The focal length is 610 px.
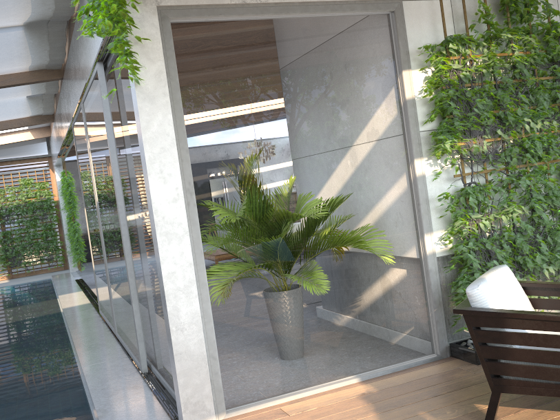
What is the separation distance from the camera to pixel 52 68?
28.4 ft

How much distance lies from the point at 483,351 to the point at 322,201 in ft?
4.87

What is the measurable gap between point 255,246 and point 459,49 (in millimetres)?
2054

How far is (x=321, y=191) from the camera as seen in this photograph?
4.25 metres

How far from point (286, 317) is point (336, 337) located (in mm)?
410

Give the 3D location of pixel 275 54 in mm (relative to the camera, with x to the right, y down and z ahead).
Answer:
(-29, -1059, 4136)

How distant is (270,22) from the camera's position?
4.12m

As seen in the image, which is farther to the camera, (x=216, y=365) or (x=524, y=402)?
(x=216, y=365)

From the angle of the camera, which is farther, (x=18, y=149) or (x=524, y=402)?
(x=18, y=149)

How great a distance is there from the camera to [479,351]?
129 inches

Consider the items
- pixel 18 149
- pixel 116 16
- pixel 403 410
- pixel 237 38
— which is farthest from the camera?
pixel 18 149

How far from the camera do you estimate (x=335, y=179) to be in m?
4.29

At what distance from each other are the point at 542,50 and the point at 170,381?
12.6ft

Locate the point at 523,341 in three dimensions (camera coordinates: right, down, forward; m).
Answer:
(1.24, 0.67, 3.16)

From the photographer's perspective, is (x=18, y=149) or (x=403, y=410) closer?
(x=403, y=410)

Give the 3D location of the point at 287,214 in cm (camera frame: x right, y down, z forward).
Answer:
(5, 3, 415)

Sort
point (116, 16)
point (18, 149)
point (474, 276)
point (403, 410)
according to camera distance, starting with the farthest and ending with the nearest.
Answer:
point (18, 149), point (474, 276), point (403, 410), point (116, 16)

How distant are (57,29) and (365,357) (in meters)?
5.29

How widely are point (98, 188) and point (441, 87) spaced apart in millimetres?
3789

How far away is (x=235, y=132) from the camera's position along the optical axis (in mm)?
4019

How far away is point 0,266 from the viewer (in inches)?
609

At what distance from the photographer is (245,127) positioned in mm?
4047

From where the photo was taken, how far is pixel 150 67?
3.75 meters
